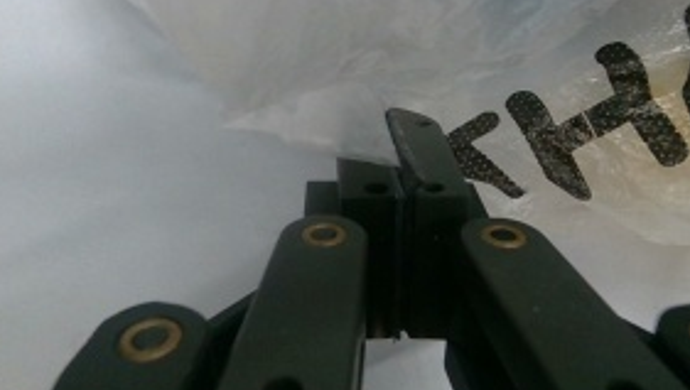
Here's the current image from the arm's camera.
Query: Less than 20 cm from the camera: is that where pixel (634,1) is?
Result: Yes.
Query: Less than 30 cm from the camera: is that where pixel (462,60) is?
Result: Yes.
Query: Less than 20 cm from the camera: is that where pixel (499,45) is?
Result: Yes.
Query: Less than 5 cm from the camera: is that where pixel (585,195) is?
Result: No.
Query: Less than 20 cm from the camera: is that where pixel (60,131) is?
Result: Yes.
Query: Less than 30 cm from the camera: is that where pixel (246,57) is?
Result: Yes.
